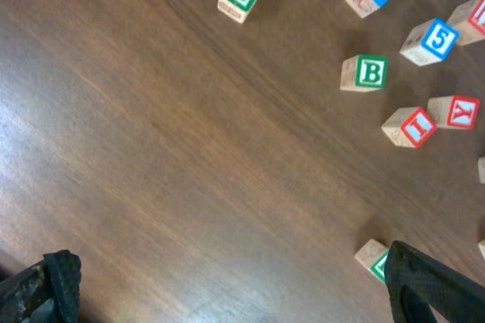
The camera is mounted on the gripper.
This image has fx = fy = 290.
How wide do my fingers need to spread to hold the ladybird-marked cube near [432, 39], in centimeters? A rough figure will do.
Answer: 4 centimeters wide.
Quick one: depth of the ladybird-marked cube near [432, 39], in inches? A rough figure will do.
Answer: 11 inches.
